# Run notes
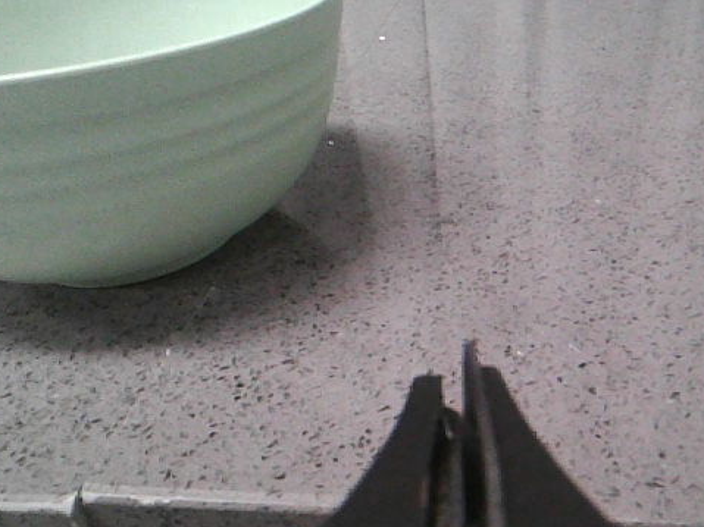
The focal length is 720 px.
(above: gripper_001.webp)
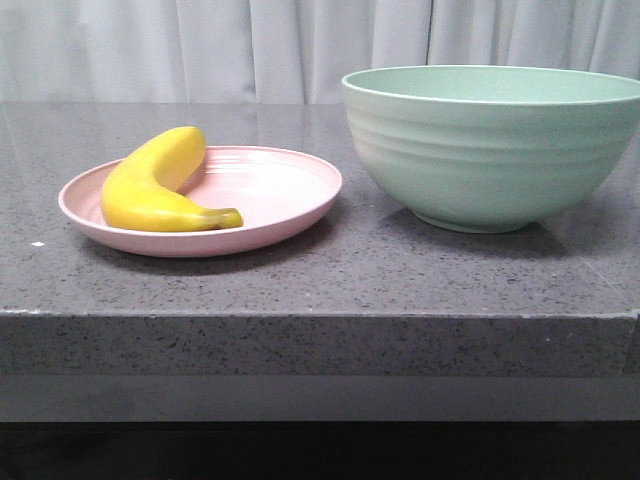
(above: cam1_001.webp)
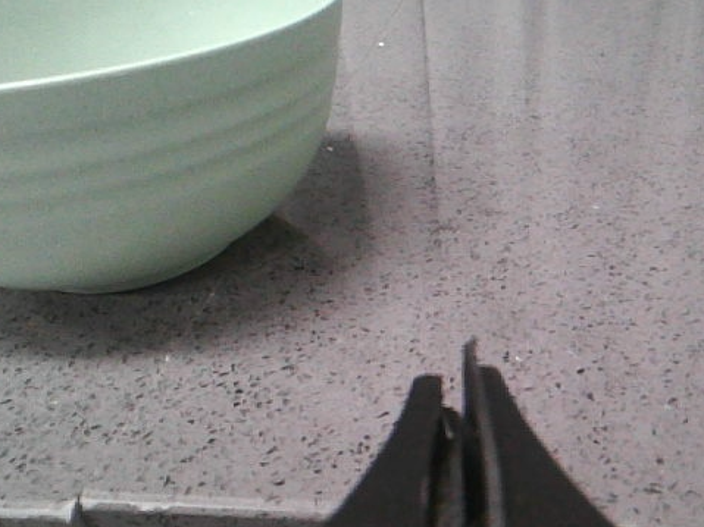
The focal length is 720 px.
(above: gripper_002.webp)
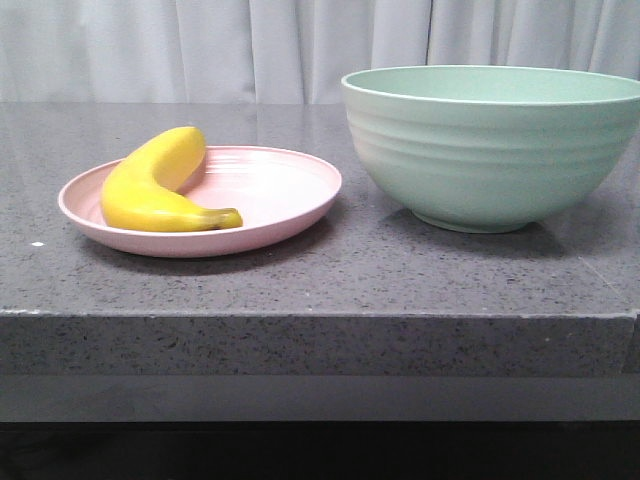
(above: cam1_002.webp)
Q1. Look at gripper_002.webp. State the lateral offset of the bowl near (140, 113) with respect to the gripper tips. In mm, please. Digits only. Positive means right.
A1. -87

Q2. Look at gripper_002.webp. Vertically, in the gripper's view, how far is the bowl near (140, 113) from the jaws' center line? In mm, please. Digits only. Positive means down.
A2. -31

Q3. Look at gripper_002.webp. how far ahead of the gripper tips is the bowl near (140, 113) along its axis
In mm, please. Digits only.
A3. 99

